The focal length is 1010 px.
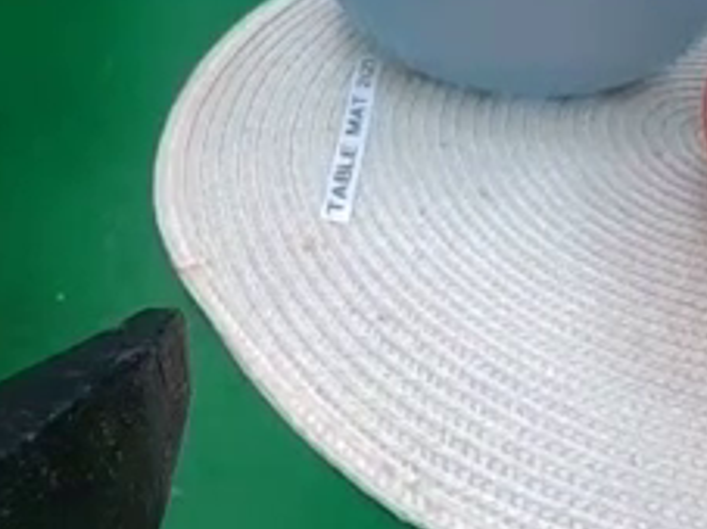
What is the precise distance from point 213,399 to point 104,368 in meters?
0.169

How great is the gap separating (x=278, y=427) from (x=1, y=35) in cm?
23.0

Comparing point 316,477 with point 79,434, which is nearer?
point 79,434

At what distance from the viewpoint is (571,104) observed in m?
0.350

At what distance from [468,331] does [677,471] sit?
65 millimetres

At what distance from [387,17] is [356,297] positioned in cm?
10.5

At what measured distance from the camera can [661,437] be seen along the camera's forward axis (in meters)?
0.242

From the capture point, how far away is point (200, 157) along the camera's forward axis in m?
0.330

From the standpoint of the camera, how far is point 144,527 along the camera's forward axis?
0.328 feet

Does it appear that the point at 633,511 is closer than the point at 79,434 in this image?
No

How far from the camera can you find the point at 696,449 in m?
0.238

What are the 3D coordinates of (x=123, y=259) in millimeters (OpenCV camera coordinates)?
(-65, -2, 300)

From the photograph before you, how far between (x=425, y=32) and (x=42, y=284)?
0.139 meters

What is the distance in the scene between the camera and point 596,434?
0.798 ft

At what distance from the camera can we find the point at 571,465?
0.237 metres

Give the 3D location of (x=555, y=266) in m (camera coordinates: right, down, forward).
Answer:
(0.059, 0.000, 0.288)

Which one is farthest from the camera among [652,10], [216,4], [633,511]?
[216,4]

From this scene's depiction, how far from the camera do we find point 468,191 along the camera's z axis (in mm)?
315

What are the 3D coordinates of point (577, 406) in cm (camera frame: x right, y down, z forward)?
(5.6, 3.5, 24.9)

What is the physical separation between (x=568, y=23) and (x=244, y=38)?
0.140 m

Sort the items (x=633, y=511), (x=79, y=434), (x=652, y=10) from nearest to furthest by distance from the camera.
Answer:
(x=79, y=434) → (x=633, y=511) → (x=652, y=10)

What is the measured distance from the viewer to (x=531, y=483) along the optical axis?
0.234 m
